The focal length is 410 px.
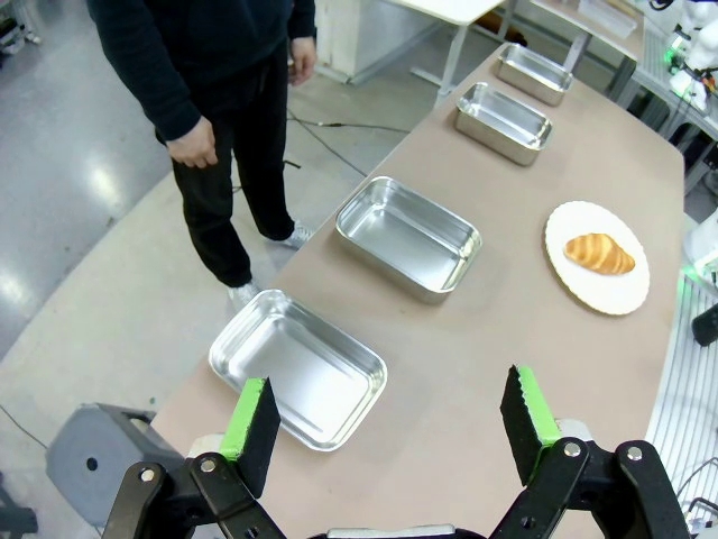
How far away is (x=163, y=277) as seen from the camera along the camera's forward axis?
1518 mm

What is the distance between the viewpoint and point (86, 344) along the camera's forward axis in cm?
135.1

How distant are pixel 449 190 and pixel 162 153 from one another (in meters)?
1.696

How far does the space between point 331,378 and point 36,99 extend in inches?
119.22

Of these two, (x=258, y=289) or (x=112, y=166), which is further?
(x=112, y=166)

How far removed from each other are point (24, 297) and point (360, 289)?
68.23 inches

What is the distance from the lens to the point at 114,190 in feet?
5.573

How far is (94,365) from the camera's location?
1.319 metres

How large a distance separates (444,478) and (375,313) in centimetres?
23.2

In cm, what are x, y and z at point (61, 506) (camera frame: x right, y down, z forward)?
(-110.6, 85.9, 103.6)

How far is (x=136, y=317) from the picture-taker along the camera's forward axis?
4.693ft

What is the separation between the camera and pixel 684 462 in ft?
1.931

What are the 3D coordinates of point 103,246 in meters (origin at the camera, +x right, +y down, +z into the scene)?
(-1.130, -0.129, 1.556)

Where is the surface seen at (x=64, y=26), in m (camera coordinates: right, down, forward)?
(-2.781, -2.351, 2.569)

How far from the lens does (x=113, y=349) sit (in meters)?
1.358

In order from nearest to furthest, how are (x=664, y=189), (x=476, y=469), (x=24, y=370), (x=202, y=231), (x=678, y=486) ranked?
(x=476, y=469) < (x=678, y=486) < (x=664, y=189) < (x=202, y=231) < (x=24, y=370)

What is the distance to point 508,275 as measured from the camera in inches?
23.20

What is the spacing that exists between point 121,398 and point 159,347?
24.8 centimetres

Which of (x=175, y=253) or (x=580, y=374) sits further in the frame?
(x=175, y=253)

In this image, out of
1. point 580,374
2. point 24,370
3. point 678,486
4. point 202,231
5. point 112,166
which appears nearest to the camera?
point 580,374

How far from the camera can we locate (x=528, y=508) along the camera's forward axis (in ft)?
0.253

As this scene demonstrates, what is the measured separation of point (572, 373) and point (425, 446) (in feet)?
0.803

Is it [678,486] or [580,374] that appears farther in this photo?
[678,486]
